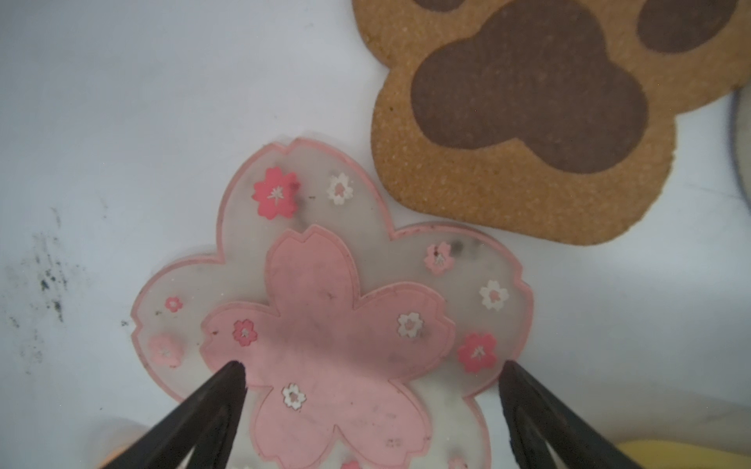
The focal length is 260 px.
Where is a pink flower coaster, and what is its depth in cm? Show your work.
Position in the image: (369, 333)
Edges: (194, 257), (484, 421)
Apparent size = sqrt((484 - 194)**2 + (421 - 257)**2) = 333 px
Actual size ~ 13.0 cm
Depth = focal length * actual size / apparent size = 260 * 13.0 / 333 = 10.2 cm
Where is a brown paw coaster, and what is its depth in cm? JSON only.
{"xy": [533, 96], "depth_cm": 7.9}
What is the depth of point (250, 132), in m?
0.10
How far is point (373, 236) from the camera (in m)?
0.10
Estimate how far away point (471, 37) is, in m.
0.08
